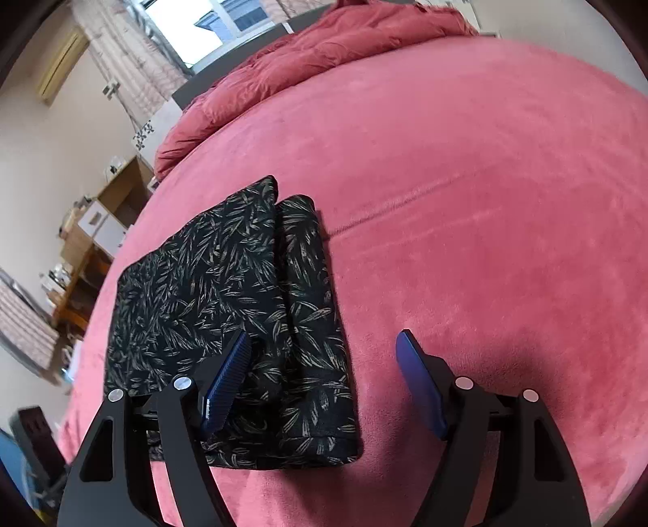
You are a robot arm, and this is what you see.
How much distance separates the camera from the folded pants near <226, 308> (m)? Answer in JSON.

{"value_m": 0.148}

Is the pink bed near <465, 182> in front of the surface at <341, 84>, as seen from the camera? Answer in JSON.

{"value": true}

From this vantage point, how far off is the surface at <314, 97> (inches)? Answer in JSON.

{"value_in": 19.5}

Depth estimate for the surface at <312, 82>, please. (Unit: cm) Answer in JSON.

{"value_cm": 68.2}

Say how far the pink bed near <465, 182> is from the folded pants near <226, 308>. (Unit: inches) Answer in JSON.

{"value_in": 7.8}

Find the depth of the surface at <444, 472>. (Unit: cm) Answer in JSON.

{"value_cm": 4.2}

